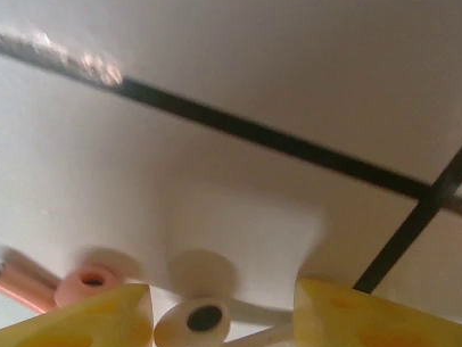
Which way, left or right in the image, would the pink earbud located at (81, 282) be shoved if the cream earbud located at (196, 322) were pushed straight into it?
Left.
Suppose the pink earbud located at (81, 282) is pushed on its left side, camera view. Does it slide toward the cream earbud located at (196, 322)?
Yes.
